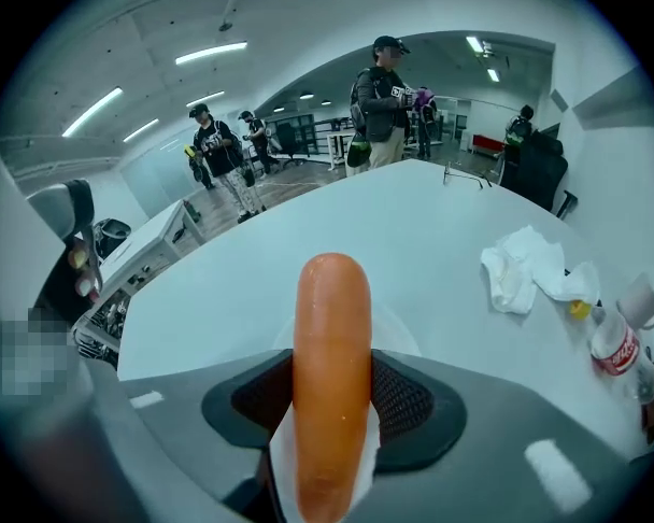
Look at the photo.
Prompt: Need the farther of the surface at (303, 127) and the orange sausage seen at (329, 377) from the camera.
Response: Farther: the surface at (303, 127)

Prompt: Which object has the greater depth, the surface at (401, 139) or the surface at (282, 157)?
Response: The surface at (282, 157), it's more distant.

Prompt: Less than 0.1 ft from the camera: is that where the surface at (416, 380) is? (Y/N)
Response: N.

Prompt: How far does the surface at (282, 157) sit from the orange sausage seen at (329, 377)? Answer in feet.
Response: That's roughly 15.7 ft.

